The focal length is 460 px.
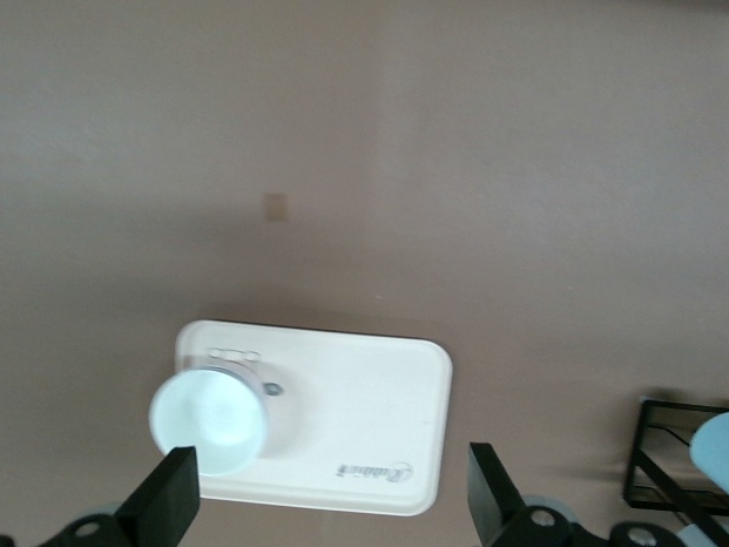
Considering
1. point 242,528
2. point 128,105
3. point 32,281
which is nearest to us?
point 128,105

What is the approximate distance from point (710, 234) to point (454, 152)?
0.287 meters

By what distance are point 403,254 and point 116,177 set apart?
1.043 feet

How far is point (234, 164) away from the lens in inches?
18.92

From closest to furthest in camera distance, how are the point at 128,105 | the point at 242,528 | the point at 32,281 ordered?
the point at 128,105 → the point at 32,281 → the point at 242,528

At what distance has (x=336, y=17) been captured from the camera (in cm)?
45.4

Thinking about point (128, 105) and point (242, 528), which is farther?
point (242, 528)

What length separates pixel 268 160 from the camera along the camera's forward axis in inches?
18.86

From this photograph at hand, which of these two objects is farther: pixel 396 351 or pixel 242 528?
pixel 242 528

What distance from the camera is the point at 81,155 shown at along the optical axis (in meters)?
0.483

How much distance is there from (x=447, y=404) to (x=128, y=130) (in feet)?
1.505

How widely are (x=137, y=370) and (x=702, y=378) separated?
64.5cm

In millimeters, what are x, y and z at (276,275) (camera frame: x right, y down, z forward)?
(-96, 2, 499)

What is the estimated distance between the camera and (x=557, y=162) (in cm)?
47.2

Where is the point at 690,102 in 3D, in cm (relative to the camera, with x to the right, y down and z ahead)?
(33.0, -17.2, 45.9)

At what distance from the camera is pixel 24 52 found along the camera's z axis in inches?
18.40

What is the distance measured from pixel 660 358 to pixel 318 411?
39.1cm

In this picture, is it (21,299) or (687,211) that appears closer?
(687,211)

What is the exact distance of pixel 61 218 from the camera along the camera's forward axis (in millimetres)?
495

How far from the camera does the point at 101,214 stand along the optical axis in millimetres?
493

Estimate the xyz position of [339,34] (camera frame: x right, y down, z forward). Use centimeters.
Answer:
(-2.5, -23.9, 45.7)

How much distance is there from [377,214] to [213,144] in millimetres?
187

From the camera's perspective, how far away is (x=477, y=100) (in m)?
0.464
